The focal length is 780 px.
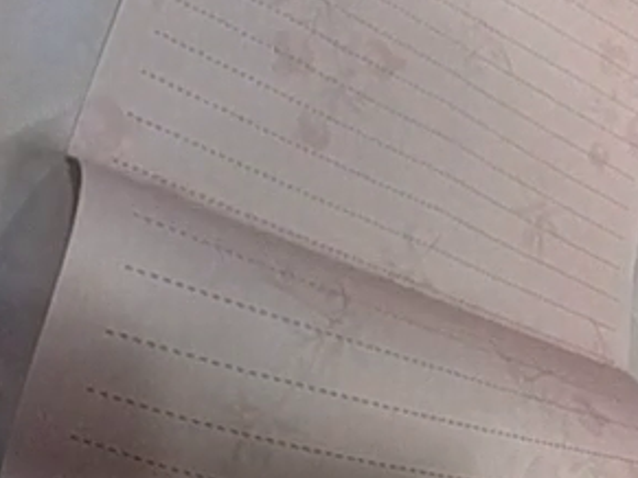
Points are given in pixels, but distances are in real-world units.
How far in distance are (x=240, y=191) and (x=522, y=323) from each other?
6.9 centimetres

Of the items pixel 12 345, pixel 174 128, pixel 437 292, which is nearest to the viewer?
pixel 12 345

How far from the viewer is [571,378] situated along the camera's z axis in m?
0.153

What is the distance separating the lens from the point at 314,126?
0.138 m

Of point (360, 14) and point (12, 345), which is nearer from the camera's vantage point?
point (12, 345)

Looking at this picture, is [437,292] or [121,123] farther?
[437,292]

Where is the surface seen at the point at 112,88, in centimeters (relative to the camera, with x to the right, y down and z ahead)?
(-3.2, -2.3, 11.6)

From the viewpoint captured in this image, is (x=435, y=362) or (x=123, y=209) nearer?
(x=123, y=209)

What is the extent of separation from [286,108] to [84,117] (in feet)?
0.123

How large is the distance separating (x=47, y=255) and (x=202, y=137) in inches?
1.30

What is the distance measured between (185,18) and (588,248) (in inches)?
4.27

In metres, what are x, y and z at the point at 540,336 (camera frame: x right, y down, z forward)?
(0.047, 0.021, 0.161)

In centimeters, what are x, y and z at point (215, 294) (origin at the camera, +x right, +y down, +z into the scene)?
(-1.6, 0.8, 11.7)

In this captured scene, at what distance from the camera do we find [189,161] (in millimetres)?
122

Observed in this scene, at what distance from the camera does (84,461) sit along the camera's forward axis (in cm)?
10.1

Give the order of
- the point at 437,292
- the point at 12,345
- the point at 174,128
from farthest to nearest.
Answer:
the point at 437,292 → the point at 174,128 → the point at 12,345

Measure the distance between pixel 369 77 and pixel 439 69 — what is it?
0.81 inches

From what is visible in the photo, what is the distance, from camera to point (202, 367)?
0.113 m

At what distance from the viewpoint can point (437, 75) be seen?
0.160 meters

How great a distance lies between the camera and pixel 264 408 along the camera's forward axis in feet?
0.384

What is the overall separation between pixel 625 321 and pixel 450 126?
0.069 m

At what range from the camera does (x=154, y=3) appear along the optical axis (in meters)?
0.124

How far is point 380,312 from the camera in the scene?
133mm
